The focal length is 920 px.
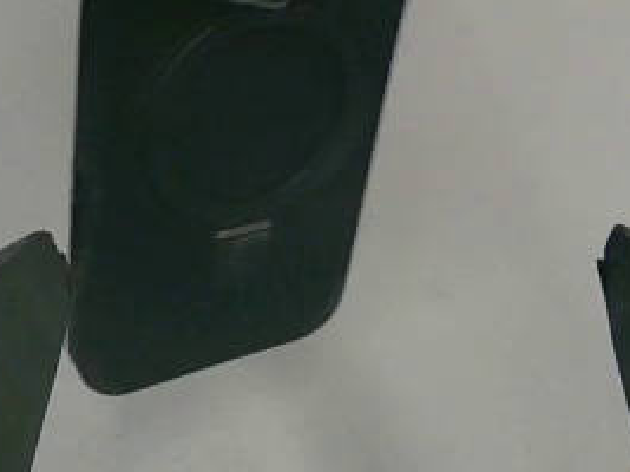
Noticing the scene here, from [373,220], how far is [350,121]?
0.512 ft

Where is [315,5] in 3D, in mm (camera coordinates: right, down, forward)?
(0, -48, 190)

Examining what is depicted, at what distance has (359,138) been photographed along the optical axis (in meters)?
0.219

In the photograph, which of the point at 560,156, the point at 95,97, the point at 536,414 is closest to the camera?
the point at 95,97

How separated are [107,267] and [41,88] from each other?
18.6 cm

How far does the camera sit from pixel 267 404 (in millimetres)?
339

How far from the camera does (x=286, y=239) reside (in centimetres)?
22.7

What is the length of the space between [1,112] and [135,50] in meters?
0.206

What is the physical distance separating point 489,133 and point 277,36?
215mm

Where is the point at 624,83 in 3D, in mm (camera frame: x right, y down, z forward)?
(139, -69, 405)

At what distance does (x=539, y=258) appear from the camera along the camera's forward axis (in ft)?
1.221

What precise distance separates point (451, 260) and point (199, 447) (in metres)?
0.119

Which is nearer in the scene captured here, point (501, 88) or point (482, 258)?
point (482, 258)

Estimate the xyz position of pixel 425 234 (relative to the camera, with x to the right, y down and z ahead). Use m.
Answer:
(0.045, -0.001, 0.369)

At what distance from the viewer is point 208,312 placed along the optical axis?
22.8cm

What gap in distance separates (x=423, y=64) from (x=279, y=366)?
145 mm

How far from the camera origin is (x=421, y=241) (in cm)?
36.8

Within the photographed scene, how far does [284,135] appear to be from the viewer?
205mm

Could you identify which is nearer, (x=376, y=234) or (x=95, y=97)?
(x=95, y=97)

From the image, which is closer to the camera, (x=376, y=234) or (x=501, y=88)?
(x=376, y=234)

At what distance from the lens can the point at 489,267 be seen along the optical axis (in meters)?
0.368

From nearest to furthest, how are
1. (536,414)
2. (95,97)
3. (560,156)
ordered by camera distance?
(95,97)
(536,414)
(560,156)

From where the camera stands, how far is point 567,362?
1.180 feet
